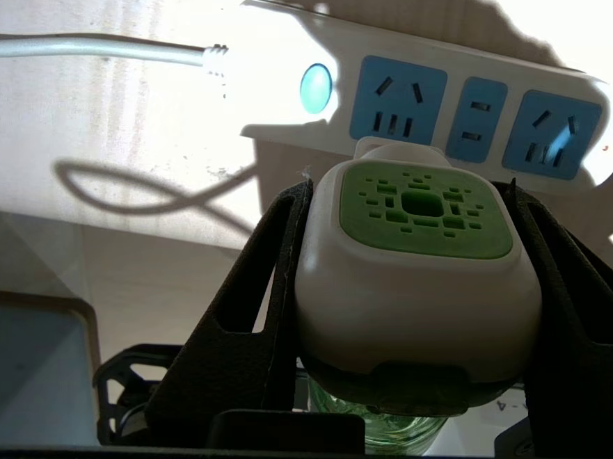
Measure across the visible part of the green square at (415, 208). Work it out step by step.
Real span ≈ 3.3 cm
Edge pixels: (339, 201), (504, 218)
Span in the image = √((504 − 339)² + (218 − 201)²) = 166 px
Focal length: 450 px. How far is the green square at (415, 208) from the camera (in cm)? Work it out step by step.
Distance from the camera = focal length × real span ÷ span in the image = 450 × 3.3 ÷ 166 = 8.9 cm
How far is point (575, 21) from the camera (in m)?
0.197
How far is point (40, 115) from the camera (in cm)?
19.8
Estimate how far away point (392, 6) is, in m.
0.195
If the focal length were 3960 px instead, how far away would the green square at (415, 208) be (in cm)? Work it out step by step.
Distance from the camera = focal length × real span ÷ span in the image = 3960 × 3.3 ÷ 166 = 78.7 cm
